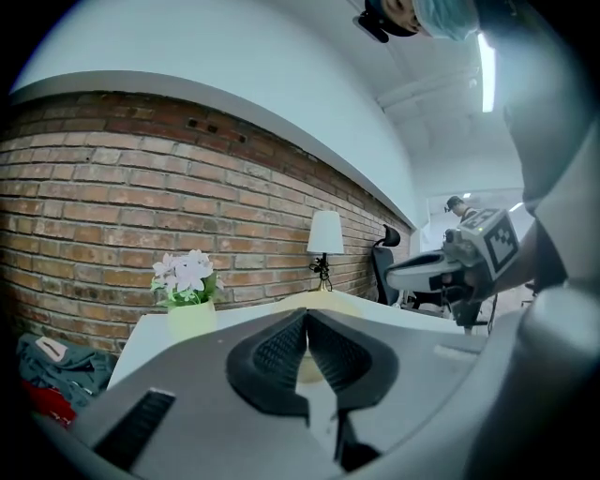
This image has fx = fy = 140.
Input: i need the depth for the spot at pixel (234,199)
A) 26 cm
B) 46 cm
Output: B)
Input: Where along the depth axis is the spot at pixel (198,212), counting from the camera?
A) 39 cm
B) 82 cm
C) 174 cm
Output: A)
Input: depth check: the spot at pixel (282,329) vs the spot at pixel (317,189), which is farther
A) the spot at pixel (317,189)
B) the spot at pixel (282,329)
Output: A)
Input: Guess how far the spot at pixel (405,163) is from the lens.
A) 264 cm
B) 175 cm
Output: B)
Input: The spot at pixel (234,199) is how far from the spot at pixel (198,212)?
A) 13 cm
B) 8 cm
Output: A)
Input: Does the spot at pixel (229,309) lie beyond 100 cm of the camera?
A) No
B) Yes
Output: A)
Input: What depth would a depth sensor at the camera report for the spot at pixel (247,157)?
A) 70 cm
B) 145 cm
C) 48 cm
D) 100 cm
Output: C)
Input: The spot at pixel (282,329) and the spot at pixel (405,163): distance?
A) 1969 cm
B) 515 cm
C) 1007 cm
D) 264 cm
Output: D)
